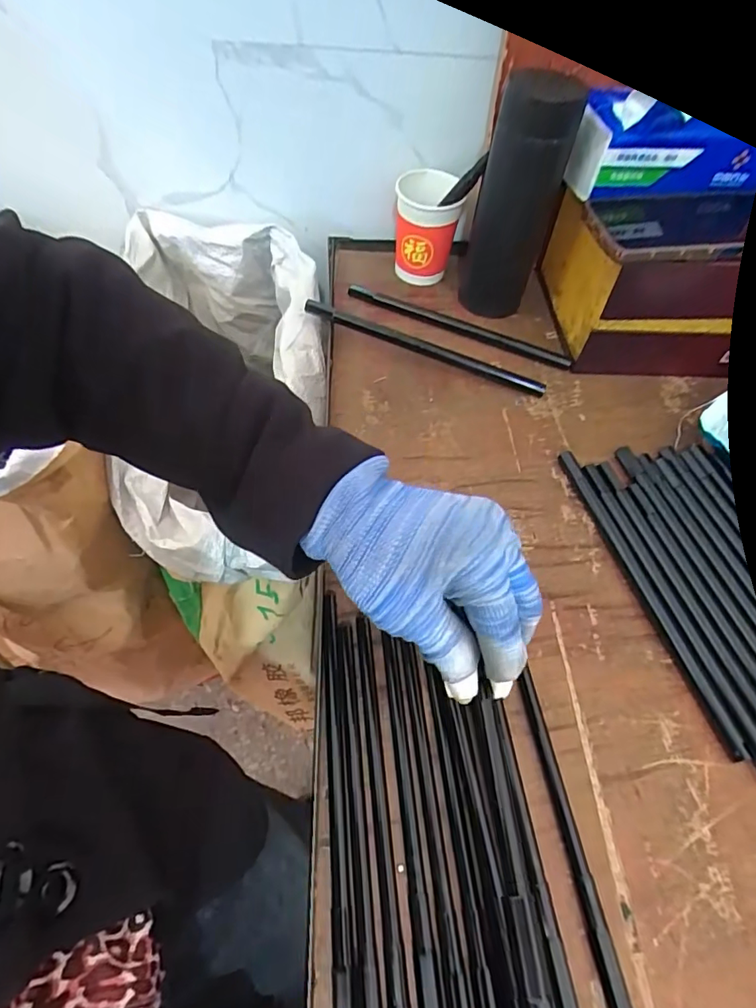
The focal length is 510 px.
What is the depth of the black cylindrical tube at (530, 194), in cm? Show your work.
Edges: (552, 70), (491, 319)
True size ≈ 23.4 cm
Apparent size = √((552 − 491)² + (319 − 70)²) = 256 px
Distance = focal length × true size / apparent size = 510 × 23.4 / 256 = 46.6 cm
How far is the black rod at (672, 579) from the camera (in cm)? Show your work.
Edges: (568, 451), (755, 766)
True size ≈ 25.5 cm
Apparent size = √((755 − 568)² + (766 − 451)²) = 366 px
Distance = focal length × true size / apparent size = 510 × 25.5 / 366 = 35.5 cm
